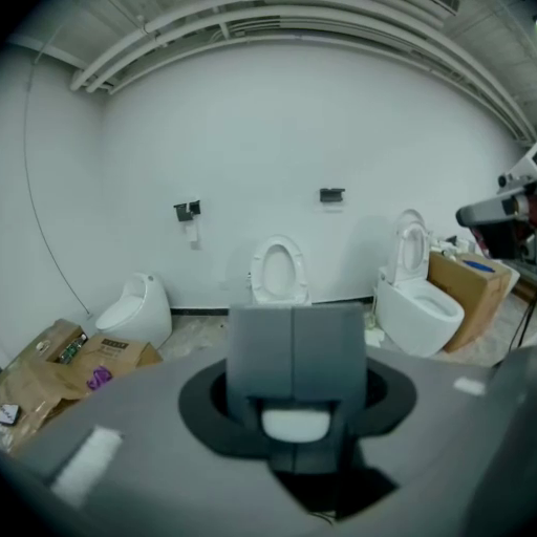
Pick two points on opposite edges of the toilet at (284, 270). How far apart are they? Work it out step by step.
Physical span: about 32.0 cm
Edge pixels: (251, 270), (304, 270)
Span in the image = 304 - 251 = 53 px
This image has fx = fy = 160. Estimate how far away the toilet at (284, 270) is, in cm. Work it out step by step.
Distance from the camera = focal length * physical span / span in the image = 160 * 32.0 / 53 = 96.6 cm
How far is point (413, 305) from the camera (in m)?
0.830
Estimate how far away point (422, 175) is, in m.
1.081
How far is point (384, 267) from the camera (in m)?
1.151
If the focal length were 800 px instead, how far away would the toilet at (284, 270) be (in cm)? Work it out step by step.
Distance from the camera = focal length * physical span / span in the image = 800 * 32.0 / 53 = 483.0 cm
